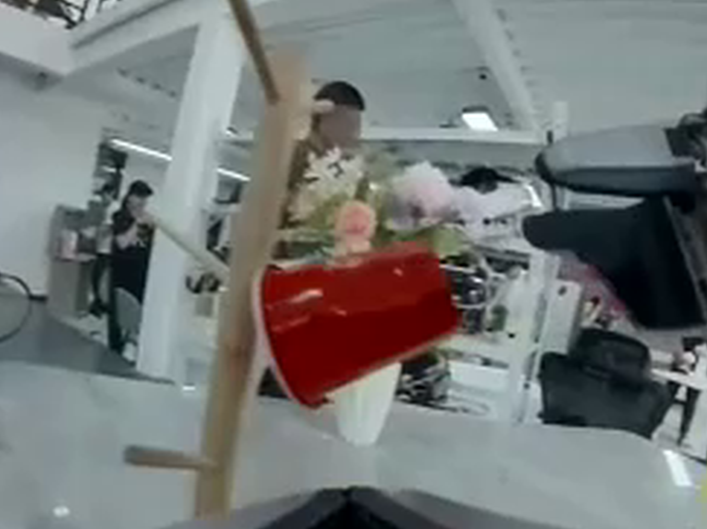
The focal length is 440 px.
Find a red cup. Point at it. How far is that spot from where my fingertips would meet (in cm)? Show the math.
Where the fingertips would meet: pixel (367, 478), depth ≈ 11.0 cm
Red cup: pixel (338, 321), depth ≈ 18.2 cm
Ahead = object depth - fingertip depth = 18.2 - 11.0 = 7.2 cm
Right of the fingertips ≈ -0.7 cm
Down from the fingertips ≈ -3.5 cm
Distance = √(ahead² + right² + down²) = √(7.2² + (-0.7)² + (-3.5)²) = 8.0 cm
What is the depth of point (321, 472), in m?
0.466
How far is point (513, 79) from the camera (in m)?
2.902
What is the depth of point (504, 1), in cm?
223.9
